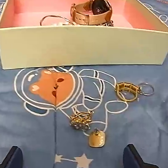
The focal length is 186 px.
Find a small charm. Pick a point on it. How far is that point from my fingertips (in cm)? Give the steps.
Where the fingertips would meet: at (73, 147), depth ~ 13.1 cm
Small charm: at (81, 121), depth ~ 14.8 cm
Ahead = object depth - fingertip depth = 14.8 - 13.1 = 1.7 cm
Right of the fingertips ~ 0.6 cm
Down from the fingertips ~ -1.7 cm
Distance = sqrt(ahead**2 + right**2 + down**2) = sqrt(1.7**2 + 0.6**2 + (-1.7)**2) = 2.5 cm
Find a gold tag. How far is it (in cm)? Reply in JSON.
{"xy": [97, 139], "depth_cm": 14.1}
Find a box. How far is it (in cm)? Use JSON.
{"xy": [83, 49], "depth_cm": 18.8}
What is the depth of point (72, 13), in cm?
25.1
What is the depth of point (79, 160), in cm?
13.0
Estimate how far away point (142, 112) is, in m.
0.166
